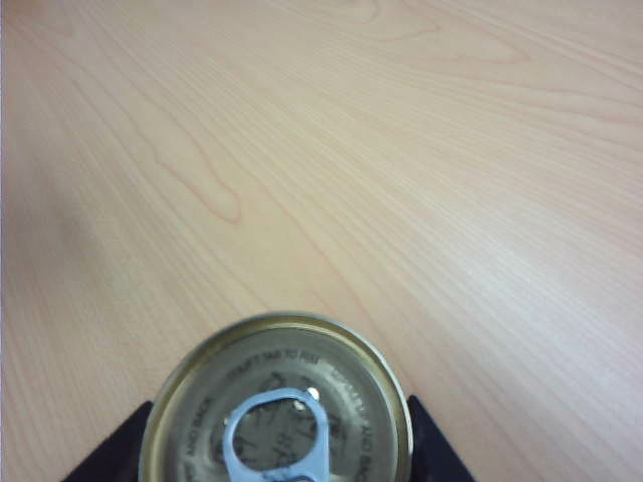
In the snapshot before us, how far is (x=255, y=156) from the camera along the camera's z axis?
0.890 feet

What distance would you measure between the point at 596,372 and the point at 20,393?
0.227 metres

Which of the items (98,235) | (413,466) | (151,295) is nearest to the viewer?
(413,466)

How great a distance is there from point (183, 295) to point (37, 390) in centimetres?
6.9

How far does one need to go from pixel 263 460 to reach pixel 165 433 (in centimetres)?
2.1

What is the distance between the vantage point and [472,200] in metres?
0.223

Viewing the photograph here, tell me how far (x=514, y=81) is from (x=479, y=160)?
7.4 centimetres

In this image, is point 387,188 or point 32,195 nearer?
point 387,188

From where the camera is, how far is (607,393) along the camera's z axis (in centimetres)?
15.7

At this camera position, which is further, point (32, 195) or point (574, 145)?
point (32, 195)

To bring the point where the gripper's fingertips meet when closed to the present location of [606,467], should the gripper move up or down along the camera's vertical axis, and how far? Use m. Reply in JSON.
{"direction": "down", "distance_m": 0.034}

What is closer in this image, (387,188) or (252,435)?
(252,435)

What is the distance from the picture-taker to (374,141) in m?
0.263

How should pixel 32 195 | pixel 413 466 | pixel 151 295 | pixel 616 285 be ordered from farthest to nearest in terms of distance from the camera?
pixel 32 195 > pixel 151 295 > pixel 616 285 > pixel 413 466

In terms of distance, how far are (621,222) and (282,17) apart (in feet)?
1.006

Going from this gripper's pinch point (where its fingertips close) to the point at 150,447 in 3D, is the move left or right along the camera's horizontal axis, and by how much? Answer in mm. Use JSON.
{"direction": "left", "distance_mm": 25}

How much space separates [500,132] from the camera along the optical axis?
0.252 m

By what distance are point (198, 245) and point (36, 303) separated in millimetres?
81

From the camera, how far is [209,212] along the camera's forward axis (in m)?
0.246

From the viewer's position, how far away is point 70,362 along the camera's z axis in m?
0.198

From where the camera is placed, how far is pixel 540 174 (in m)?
0.227

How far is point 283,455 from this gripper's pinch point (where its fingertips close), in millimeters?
7

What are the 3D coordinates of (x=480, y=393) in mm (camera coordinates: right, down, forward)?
(55, 55, 164)

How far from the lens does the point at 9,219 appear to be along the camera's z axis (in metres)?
0.268

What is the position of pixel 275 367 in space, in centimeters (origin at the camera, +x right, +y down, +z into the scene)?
(-1.1, 2.8, 10.1)

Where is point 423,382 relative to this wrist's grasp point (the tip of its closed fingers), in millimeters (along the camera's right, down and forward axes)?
(44, 16, 73)

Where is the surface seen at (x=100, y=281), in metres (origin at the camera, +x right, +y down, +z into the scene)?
(-0.111, 0.021, 0.225)
